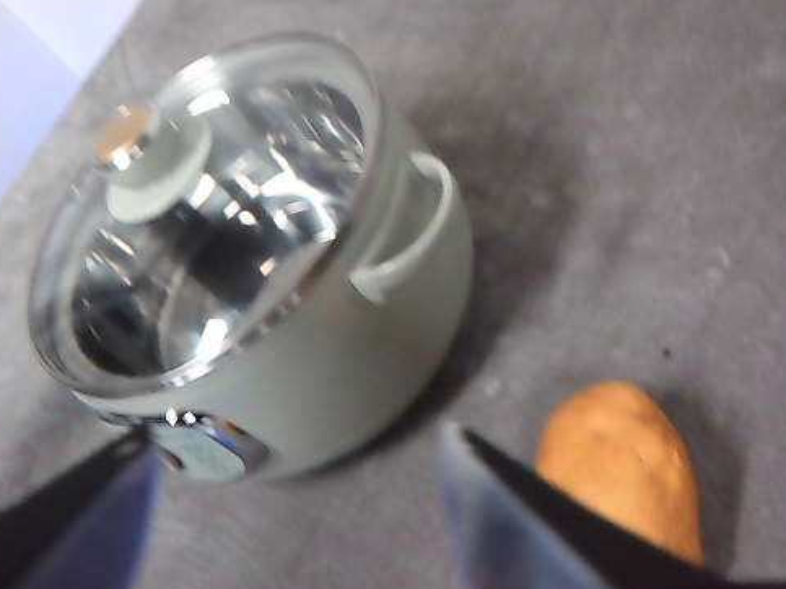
The real width of the pot is roughly 21.5 cm.
The 3D distance between the potato located at (622, 464) and the pot located at (274, 301) comes to 15.8 cm.
